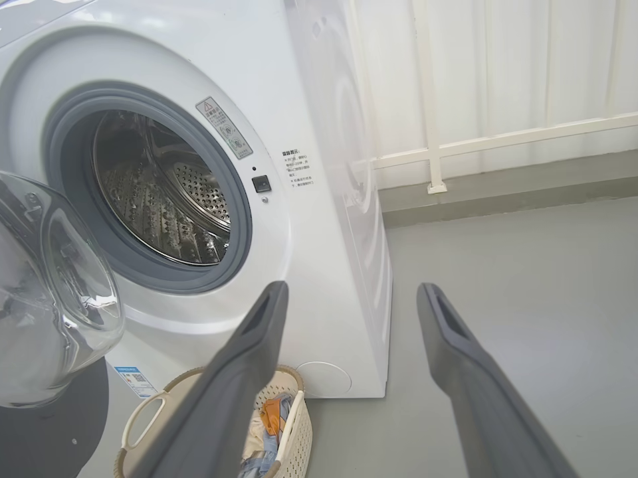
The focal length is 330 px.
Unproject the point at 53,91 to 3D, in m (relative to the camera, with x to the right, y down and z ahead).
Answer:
(-0.345, -0.192, 0.428)

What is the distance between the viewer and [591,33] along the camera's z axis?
863mm

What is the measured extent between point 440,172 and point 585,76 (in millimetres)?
516

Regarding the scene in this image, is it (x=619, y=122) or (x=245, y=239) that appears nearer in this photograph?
(x=245, y=239)

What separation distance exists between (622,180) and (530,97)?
0.386 metres

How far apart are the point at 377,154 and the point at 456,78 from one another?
0.350 m

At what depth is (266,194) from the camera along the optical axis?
44.1 cm

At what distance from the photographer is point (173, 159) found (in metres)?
0.759

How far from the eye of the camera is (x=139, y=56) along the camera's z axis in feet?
1.250

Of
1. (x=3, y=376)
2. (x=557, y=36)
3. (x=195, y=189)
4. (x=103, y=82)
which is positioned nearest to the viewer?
(x=3, y=376)

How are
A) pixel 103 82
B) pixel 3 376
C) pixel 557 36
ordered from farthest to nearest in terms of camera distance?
pixel 557 36
pixel 103 82
pixel 3 376

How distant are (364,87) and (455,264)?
653 mm

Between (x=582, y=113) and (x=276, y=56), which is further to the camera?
(x=582, y=113)

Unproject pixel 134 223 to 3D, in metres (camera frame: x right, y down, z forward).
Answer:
(-0.348, -0.029, 0.630)

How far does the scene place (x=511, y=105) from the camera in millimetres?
1013

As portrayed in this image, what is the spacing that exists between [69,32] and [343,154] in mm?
354

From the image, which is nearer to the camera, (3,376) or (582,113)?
(3,376)

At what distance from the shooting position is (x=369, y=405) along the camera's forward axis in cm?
59.9

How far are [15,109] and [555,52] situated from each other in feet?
4.198

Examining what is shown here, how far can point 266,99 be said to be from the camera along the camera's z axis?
1.184 feet

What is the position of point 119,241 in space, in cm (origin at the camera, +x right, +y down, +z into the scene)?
(-35.1, 0.5, 58.7)

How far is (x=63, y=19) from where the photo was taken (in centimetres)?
36.5

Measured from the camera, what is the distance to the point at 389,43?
1.010 meters
